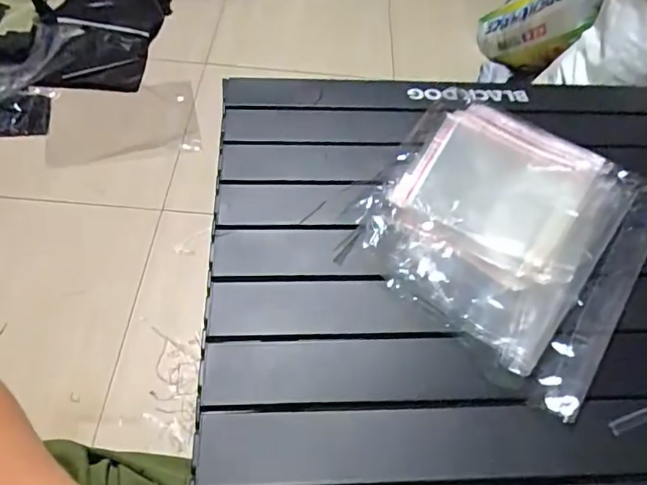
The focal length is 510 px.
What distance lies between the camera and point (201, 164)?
1131 millimetres

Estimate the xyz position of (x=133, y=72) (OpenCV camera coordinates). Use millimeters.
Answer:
(-501, -450, 1327)

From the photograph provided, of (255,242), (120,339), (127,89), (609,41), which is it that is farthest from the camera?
(127,89)

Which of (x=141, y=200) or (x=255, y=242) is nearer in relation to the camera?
(x=255, y=242)

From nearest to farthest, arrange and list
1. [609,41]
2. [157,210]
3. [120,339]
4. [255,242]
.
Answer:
[255,242], [609,41], [120,339], [157,210]

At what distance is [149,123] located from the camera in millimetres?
1170

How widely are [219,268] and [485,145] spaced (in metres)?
0.32

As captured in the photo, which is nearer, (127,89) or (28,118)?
(28,118)

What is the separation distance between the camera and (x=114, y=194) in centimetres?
105.6

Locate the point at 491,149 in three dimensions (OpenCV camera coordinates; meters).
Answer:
(0.184, -0.101, 0.556)

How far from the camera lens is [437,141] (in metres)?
0.55

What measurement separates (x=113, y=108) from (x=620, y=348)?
3.721 feet

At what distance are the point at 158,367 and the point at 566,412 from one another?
2.134 ft

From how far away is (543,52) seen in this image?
124.0 cm

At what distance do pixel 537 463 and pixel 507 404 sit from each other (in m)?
0.05

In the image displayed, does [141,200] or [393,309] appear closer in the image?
[393,309]

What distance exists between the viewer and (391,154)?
555mm

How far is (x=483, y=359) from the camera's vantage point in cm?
42.0

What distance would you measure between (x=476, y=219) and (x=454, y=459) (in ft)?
0.72

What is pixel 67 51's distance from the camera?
1.23m

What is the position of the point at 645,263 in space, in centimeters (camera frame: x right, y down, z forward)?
(30.9, 2.0, 49.1)

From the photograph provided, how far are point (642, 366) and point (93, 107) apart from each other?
1.16 meters

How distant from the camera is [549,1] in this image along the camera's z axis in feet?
3.65
